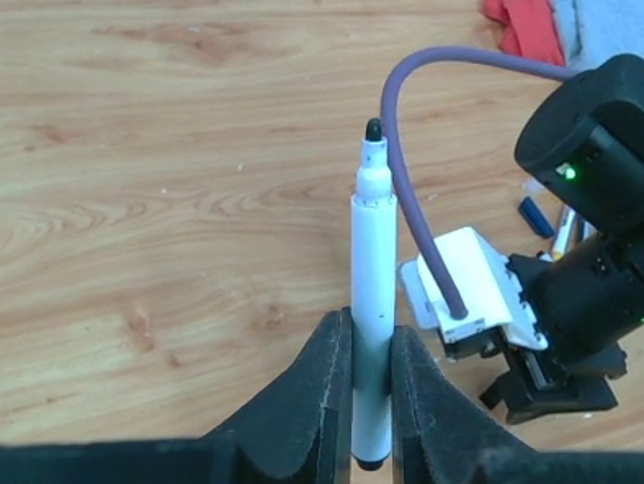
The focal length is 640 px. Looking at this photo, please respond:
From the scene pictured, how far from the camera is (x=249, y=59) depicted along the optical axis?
595 millimetres

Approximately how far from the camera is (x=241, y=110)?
0.560 m

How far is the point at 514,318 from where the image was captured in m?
0.309

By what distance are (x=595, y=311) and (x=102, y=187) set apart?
1.177ft

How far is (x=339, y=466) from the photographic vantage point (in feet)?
0.354

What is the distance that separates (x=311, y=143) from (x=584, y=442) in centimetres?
32.6

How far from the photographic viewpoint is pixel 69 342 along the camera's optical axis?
425mm

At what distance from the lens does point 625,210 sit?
11.19 inches

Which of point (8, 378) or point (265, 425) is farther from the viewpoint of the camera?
point (8, 378)

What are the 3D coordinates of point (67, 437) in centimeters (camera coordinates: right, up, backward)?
(-15.3, -11.8, -39.4)

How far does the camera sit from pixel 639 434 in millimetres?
467

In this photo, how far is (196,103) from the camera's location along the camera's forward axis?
555 millimetres

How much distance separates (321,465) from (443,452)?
0.018 metres

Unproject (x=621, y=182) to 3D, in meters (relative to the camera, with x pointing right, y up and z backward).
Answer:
(0.135, 0.027, -0.277)

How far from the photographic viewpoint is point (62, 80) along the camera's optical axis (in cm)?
53.9

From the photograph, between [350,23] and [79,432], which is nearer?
[79,432]

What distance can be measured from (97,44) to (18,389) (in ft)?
1.010

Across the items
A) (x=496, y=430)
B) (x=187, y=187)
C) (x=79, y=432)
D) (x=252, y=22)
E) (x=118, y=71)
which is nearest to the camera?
(x=496, y=430)

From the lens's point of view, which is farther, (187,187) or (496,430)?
(187,187)

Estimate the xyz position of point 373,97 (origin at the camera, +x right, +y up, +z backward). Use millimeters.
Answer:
(49, 136, -602)

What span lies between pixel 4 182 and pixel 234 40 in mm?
243

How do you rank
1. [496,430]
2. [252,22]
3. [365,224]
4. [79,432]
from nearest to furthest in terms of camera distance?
[496,430] < [365,224] < [79,432] < [252,22]

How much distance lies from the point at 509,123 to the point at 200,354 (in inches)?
14.84
